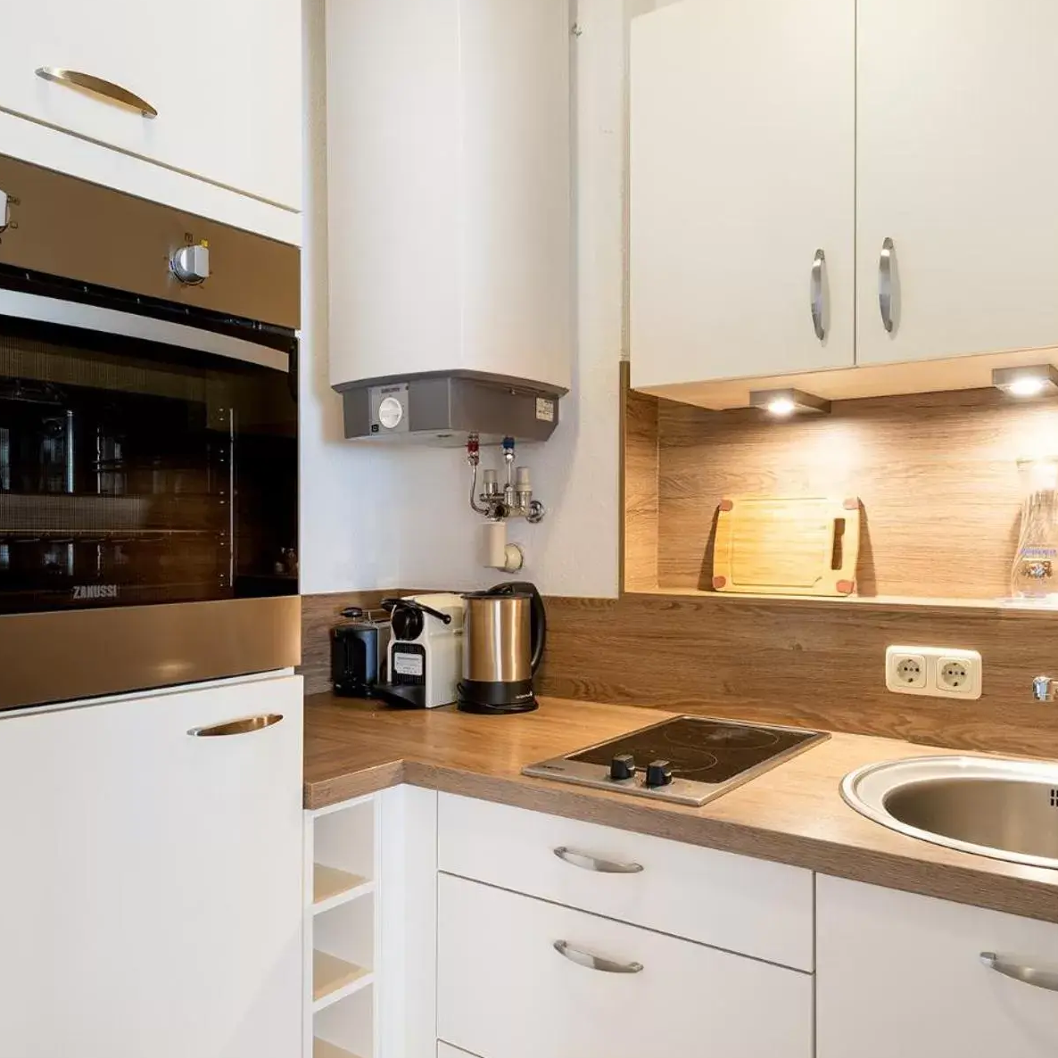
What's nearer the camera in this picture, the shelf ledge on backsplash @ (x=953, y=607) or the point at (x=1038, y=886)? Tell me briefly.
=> The point at (x=1038, y=886), by the look of it.
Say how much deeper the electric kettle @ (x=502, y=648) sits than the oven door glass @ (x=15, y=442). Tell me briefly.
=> 0.79 m farther.
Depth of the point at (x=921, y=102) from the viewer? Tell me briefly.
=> Around 1.62 m.
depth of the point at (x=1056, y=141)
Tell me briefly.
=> Maybe 1.51 m.
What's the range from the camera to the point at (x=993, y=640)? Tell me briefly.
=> Estimated at 1.71 m.
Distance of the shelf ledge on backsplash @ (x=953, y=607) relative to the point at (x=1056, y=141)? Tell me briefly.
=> Straight line: 0.68 m.
